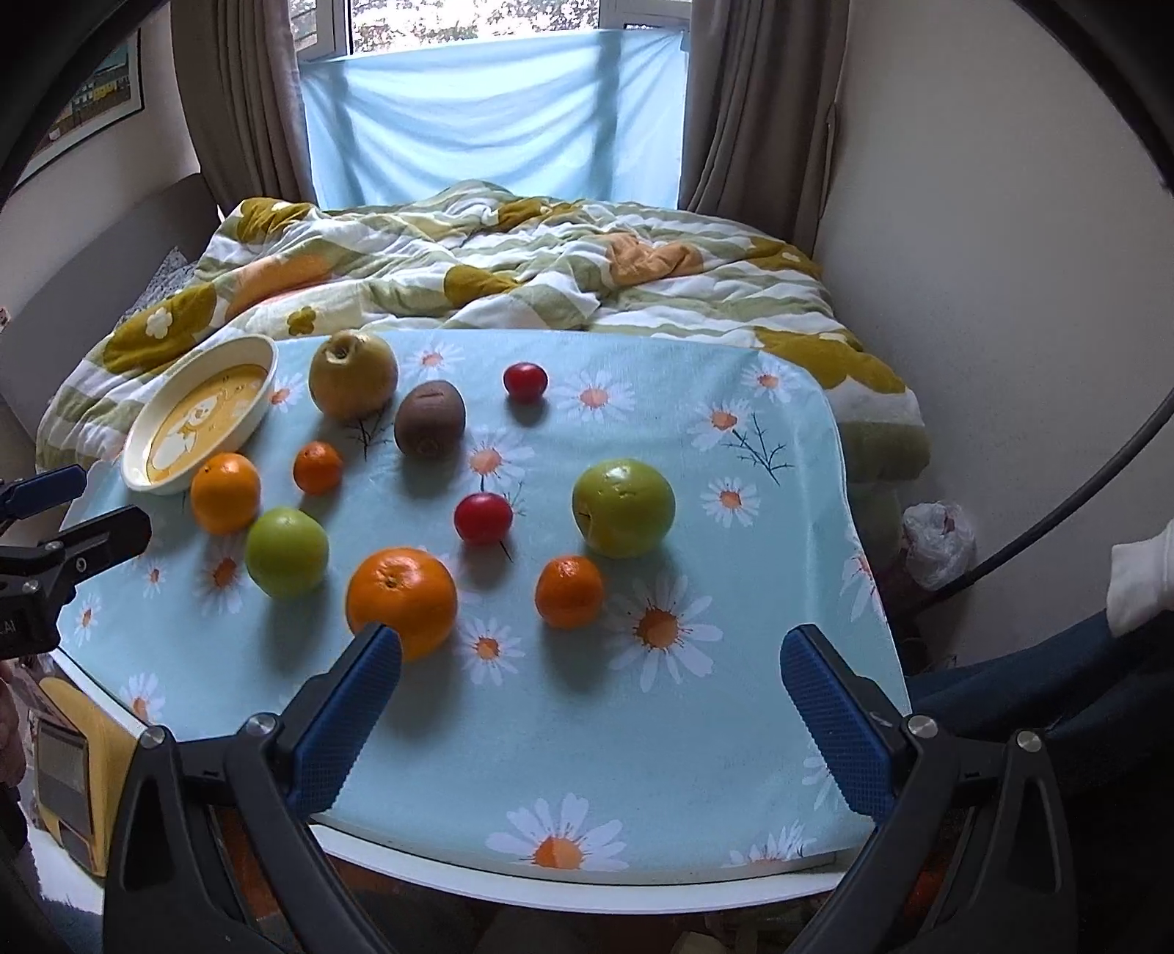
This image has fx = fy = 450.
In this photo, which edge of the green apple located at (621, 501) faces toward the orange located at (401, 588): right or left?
left
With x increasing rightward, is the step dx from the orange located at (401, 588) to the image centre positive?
yes
